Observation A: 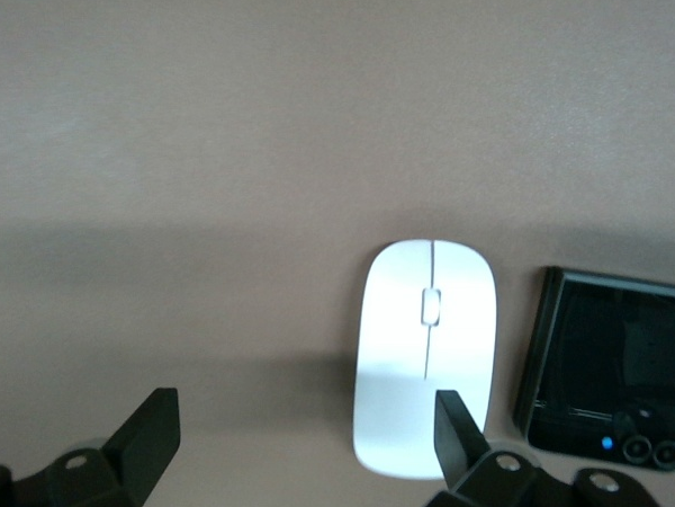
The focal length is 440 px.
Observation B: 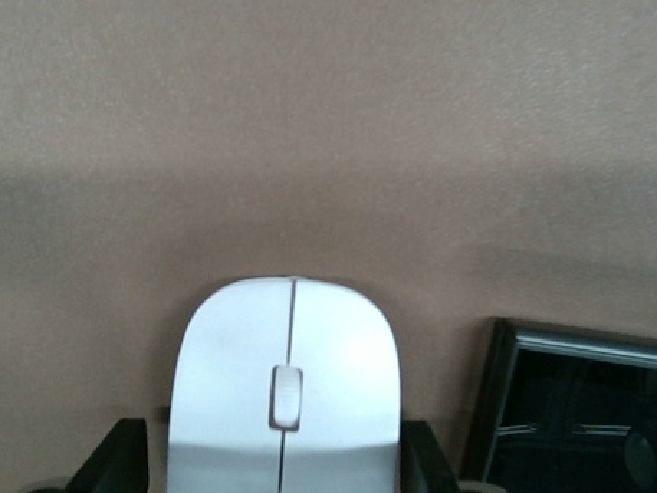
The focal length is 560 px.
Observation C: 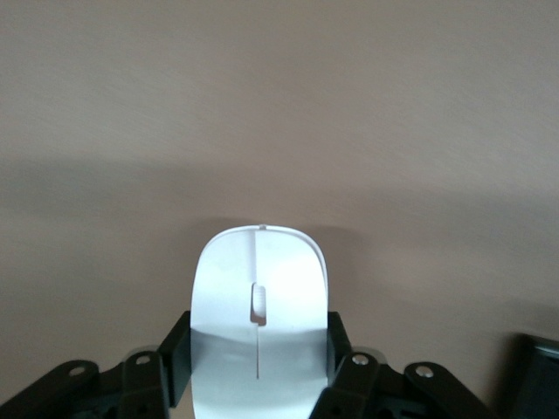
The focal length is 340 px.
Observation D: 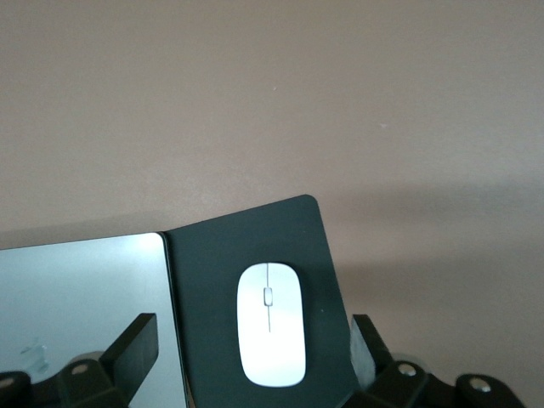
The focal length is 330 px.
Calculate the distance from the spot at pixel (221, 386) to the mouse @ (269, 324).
The real-world distance between the spot at pixel (221, 386) and the mouse @ (269, 324) is approximately 3.4 in.
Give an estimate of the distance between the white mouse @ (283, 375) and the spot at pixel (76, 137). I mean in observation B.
The actual distance between the white mouse @ (283, 375) and the spot at pixel (76, 137) is close to 3.2 in.
